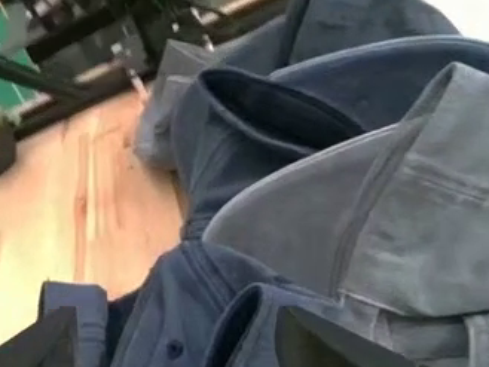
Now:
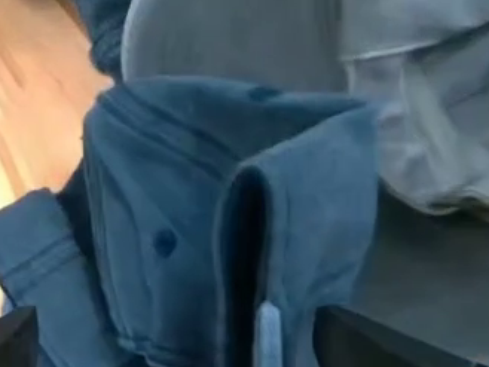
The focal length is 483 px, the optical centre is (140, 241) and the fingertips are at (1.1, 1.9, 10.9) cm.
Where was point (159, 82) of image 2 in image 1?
[223, 249]
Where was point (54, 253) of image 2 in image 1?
[90, 330]
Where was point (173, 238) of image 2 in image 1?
[181, 349]
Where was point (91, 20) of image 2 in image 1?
[193, 208]
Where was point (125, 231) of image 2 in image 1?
[152, 330]
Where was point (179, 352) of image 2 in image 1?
out of view
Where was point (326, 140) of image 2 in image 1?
[306, 303]
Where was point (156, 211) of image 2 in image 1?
[179, 327]
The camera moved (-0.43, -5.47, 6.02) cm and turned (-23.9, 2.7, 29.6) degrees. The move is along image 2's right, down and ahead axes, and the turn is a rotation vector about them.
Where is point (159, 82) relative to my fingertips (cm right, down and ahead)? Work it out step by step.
In image 1: (223, 249)
Lens distortion: small
With the camera's turn undone = (223, 249) rotated by (23.9, -2.7, -29.6) degrees = (145, 5)
Disparity in y = 5 − 82 = -77 px
Pixels from centre = 5 − 241 = -236 px
Depth = (focal length × move down − pixels from centre × move ahead) ÷ disparity = (483 × (-5.47) − (-236) × 6.02) ÷ (-77) = (-2642.01 − (-1420.72)) ÷ (-77) = -1221.29 ÷ (-77) = 15.9 cm
Right of the camera = (x − centre x) × depth ÷ focal length = (159 − 140) × 15.9 ÷ 483 = 0.6 cm
Down from the camera = (y − centre y) × depth ÷ focal length = (82 − 241) × 15.9 ÷ 483 = -5.2 cm
From the fingertips = (right, down, depth) − fingertips = (0.6, -5.2, 15.9) − (1.1, 1.9, 10.9) = (-0.5, -7.1, 5.0) cm
Would the fingertips close on that exact spot? no
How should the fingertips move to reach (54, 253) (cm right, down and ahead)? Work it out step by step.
In image 1: (90, 330)
Lens distortion: small
With the camera's turn undone = (90, 330) rotated by (23.9, -2.7, -29.6) degrees = (67, 154)
Disparity in y = 154 − 253 = -99 px
Pixels from centre = 154 − 241 = -87 px
Depth = (focal length × move down − pixels from centre × move ahead) ÷ disparity = (483 × (-5.47) − (-87) × 6.02) ÷ (-99) = (-2642.01 − (-523.74)) ÷ (-99) = -2118.27 ÷ (-99) = 21.4 cm
Right of the camera = (x − centre x) × depth ÷ focal length = (54 − 140) × 21.4 ÷ 483 = -3.8 cm
Down from the camera = (y − centre y) × depth ÷ focal length = (253 − 241) × 21.4 ÷ 483 = 0.5 cm
From the fingertips = (right, down, depth) − fingertips = (-3.8, 0.5, 21.4) − (1.1, 1.9, 10.9) = (-4.9, -1.4, 10.5) cm
Would the fingertips close on that exact spot? no
